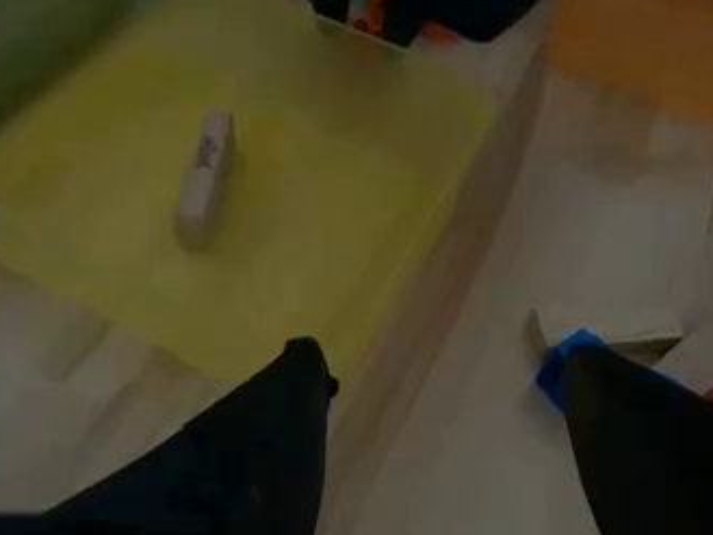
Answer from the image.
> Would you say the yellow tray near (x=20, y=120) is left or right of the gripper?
Left
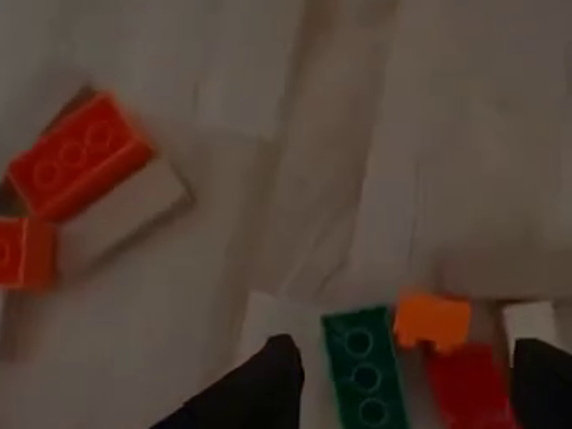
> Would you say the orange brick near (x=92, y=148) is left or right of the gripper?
Left
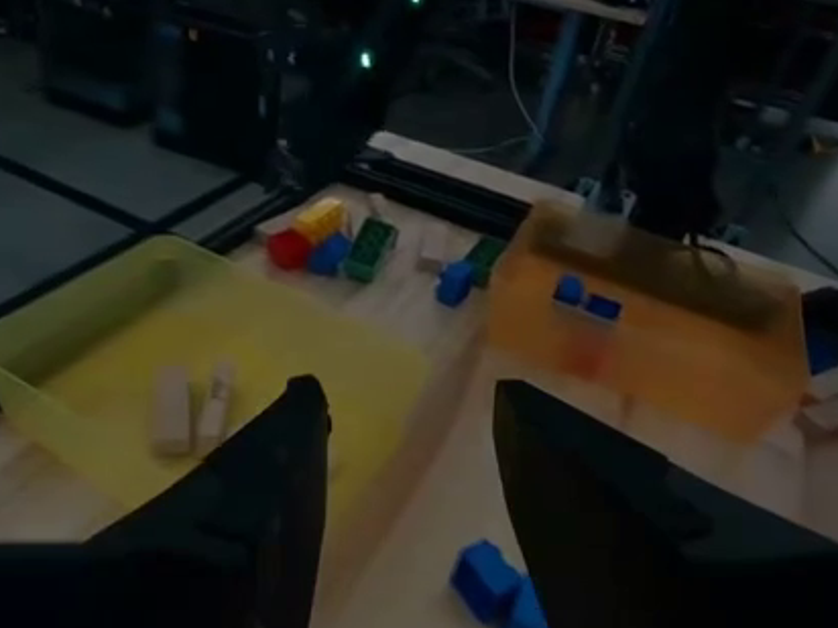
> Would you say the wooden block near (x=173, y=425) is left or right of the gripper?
Left
